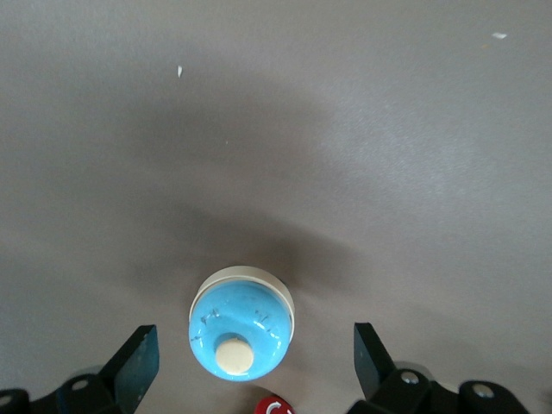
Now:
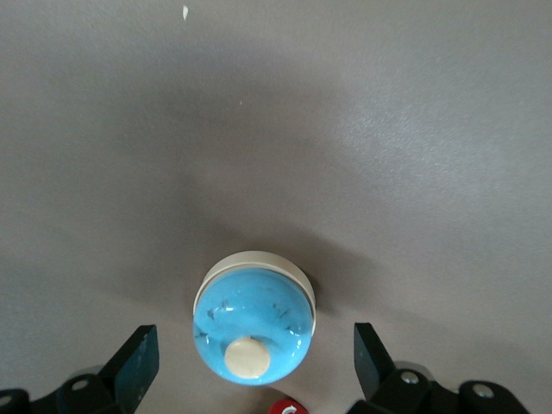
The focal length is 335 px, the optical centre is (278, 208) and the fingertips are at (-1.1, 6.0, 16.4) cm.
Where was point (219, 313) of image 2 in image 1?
[211, 319]
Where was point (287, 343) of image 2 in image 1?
[268, 344]
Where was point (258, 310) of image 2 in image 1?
[243, 316]
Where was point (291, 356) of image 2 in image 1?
[272, 355]
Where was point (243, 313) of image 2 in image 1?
[231, 319]
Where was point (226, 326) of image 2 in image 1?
[217, 330]
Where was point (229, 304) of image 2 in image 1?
[219, 311]
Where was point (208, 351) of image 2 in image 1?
[202, 352]
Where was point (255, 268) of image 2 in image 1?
[242, 281]
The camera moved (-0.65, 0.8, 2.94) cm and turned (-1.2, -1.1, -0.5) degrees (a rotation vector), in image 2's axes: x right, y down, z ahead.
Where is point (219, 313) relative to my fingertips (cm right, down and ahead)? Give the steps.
In image 1: (211, 319)
Lens distortion: small
With the camera's turn undone = (211, 319) rotated by (1.2, 1.1, 0.5) degrees = (217, 310)
Shift in y = 310 - 313 = -3 px, too small to triangulate
Depth ~ 14.8 cm
Right of the camera = (x - centre x) * depth / focal length = (219 - 278) * 14.8 / 335 = -2.6 cm
Down from the camera = (y - centre y) * depth / focal length = (313 - 208) * 14.8 / 335 = 4.6 cm
From the fingertips = (right, down, depth) - fingertips = (-2.6, 4.6, 14.8) - (-1.1, 6.0, 16.4) = (-1.5, -1.4, -1.6) cm
Would the fingertips close on that exact spot? maybe
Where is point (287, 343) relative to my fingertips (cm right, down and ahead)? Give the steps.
In image 1: (268, 344)
Lens distortion: small
With the camera's turn undone = (268, 344) rotated by (1.2, 1.1, 0.5) degrees = (273, 336)
Shift in x = 273 - 287 = -14 px
Pixels from centre = 273 - 278 = -5 px
Depth = (focal length * move right - pixels from centre * move ahead) / shift = (335 * (-0.65) - (-5) * 2.94) / (-14) = (-217.75 - (-14.7)) / (-14) = -203.05 / (-14) = 14.5 cm
Right of the camera = (x - centre x) * depth / focal length = (287 - 278) * 14.5 / 335 = 0.4 cm
Down from the camera = (y - centre y) * depth / focal length = (343 - 208) * 14.5 / 335 = 5.8 cm
From the fingertips = (right, down, depth) - fingertips = (0.4, 5.8, 14.5) - (-1.1, 6.0, 16.4) = (1.5, -0.2, -1.9) cm
Would the fingertips close on that exact spot? yes
